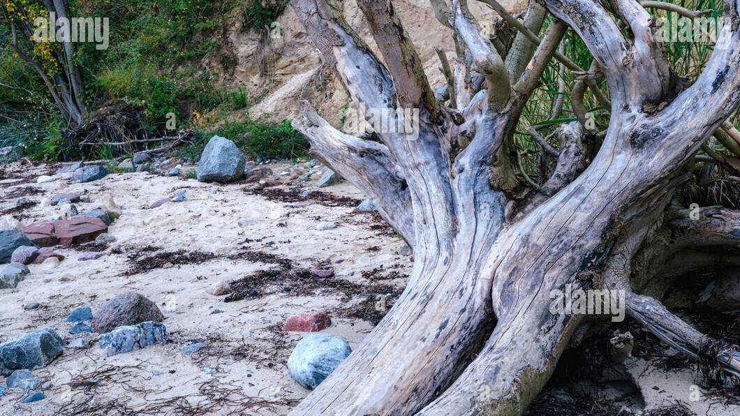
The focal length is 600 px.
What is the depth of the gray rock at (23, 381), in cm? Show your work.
Endpoints: (6, 378), (40, 382)
Actual size ≈ 14.7 cm
Apparent size = √((40 - 6)² + (382 - 378)²) = 34 px
Distance from the camera = focal length · actual size / apparent size = 600 · 14.7 / 34 = 259.4 cm
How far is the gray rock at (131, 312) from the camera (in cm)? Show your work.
Endpoints: (91, 323), (161, 310)
Actual size ≈ 36.2 cm
Apparent size = √((161 - 91)² + (323 - 310)²) = 71 px
Distance from the camera = focal length · actual size / apparent size = 600 · 36.2 / 71 = 305.9 cm
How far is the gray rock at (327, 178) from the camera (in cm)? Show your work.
Endpoints: (316, 185), (341, 176)
Actual size ≈ 29.1 cm
Apparent size = √((341 - 316)² + (185 - 176)²) = 27 px
Distance from the camera = focal length · actual size / apparent size = 600 · 29.1 / 27 = 646.7 cm
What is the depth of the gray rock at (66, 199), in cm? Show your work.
Endpoints: (50, 199), (80, 195)
Actual size ≈ 34.5 cm
Apparent size = √((80 - 50)² + (199 - 195)²) = 30 px
Distance from the camera = focal length · actual size / apparent size = 600 · 34.5 / 30 = 690.0 cm
